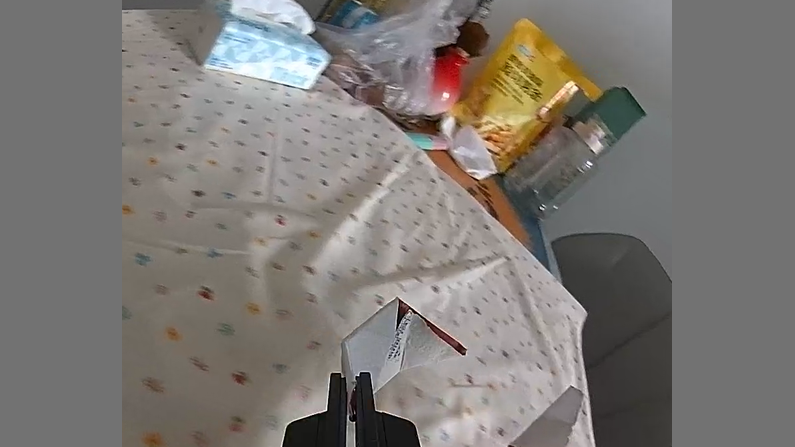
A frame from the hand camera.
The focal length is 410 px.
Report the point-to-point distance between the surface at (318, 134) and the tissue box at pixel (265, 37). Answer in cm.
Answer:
Roughly 11.8 cm.
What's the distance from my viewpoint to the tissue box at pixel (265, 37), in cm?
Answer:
Roughly 37.1 cm.
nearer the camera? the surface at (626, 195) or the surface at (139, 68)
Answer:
The surface at (139, 68).
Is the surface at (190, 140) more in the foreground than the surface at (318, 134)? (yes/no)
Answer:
Yes.
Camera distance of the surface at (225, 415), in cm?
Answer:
Roughly 14.5 cm.
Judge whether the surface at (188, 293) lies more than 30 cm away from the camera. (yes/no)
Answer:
No.
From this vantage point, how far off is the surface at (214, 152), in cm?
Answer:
Roughly 27.0 cm.
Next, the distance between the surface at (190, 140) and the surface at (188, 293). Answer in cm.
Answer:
Roughly 13.6 cm.
